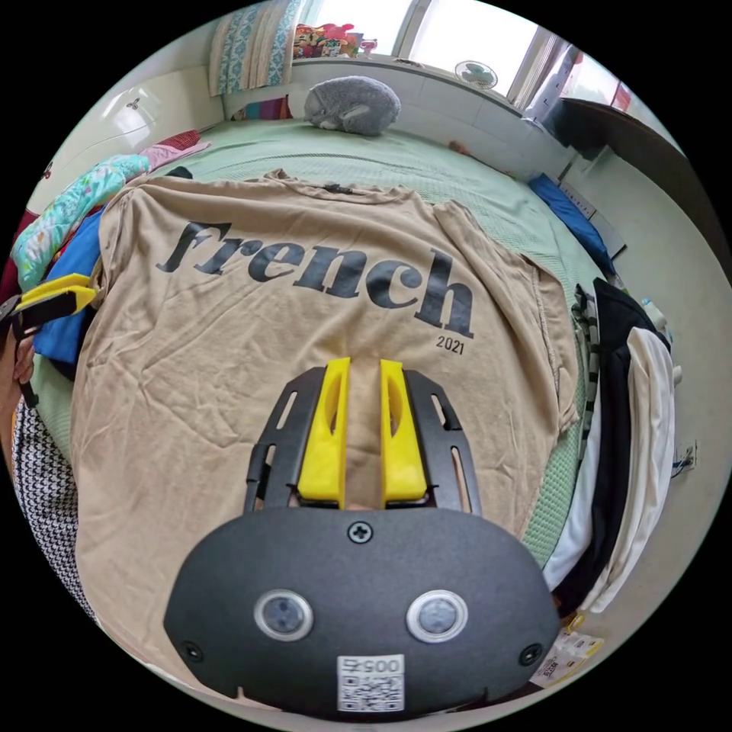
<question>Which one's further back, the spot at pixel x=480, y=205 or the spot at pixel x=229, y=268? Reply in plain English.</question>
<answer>Between the spot at pixel x=480, y=205 and the spot at pixel x=229, y=268, the one lying at greater depth is the spot at pixel x=480, y=205.</answer>
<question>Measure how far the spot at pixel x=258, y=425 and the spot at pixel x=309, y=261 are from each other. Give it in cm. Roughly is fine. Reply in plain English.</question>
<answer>Measured in 3D, the distance from the spot at pixel x=258, y=425 to the spot at pixel x=309, y=261 is 16 centimetres.</answer>
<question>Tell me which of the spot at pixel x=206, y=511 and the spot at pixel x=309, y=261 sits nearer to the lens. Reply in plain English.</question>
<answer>The nearer to the camera, of the spot at pixel x=206, y=511 and the spot at pixel x=309, y=261, is the spot at pixel x=206, y=511.</answer>
